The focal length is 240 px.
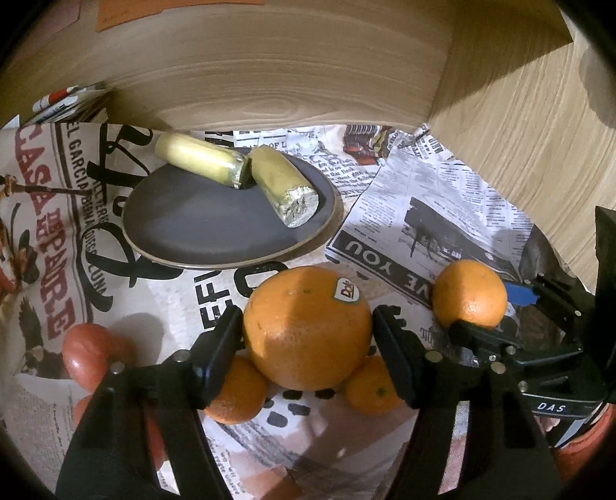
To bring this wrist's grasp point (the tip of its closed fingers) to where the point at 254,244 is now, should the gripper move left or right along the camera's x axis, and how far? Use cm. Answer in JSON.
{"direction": "left", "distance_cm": 3.7}

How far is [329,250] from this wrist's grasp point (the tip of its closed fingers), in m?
0.069

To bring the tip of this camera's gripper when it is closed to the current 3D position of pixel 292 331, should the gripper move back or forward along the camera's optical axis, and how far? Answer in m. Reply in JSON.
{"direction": "back", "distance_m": 0.041}

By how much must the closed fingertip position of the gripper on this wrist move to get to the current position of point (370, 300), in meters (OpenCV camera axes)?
(0.045, 0.003, 0.031)

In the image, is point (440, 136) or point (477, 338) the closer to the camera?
point (477, 338)

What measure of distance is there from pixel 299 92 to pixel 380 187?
0.169 m

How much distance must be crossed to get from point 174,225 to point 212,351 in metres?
0.136

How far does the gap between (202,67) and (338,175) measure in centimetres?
22.3

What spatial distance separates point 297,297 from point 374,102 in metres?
0.347

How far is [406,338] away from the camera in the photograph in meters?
0.084

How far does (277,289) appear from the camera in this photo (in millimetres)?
106

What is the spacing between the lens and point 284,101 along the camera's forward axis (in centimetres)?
27.4

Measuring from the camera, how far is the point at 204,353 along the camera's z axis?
2.89 inches

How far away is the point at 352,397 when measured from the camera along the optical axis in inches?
3.99

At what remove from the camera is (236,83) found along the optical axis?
0.760 feet

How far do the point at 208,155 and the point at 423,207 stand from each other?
24.0cm

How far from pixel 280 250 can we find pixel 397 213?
5.78 inches

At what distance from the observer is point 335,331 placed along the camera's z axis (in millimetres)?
91

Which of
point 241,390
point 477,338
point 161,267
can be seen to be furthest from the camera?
point 161,267

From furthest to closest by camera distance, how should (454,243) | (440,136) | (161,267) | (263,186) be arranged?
(440,136)
(454,243)
(263,186)
(161,267)

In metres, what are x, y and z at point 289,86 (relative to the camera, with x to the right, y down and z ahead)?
(-0.024, -0.213, 0.259)

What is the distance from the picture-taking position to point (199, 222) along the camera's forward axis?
18.3cm

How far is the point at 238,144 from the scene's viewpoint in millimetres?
287

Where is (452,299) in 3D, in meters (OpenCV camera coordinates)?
(0.098, 0.035, 0.136)

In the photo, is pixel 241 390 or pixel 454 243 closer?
pixel 241 390

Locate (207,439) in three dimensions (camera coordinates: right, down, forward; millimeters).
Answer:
(-53, 102, 86)

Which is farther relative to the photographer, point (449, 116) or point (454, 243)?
point (449, 116)
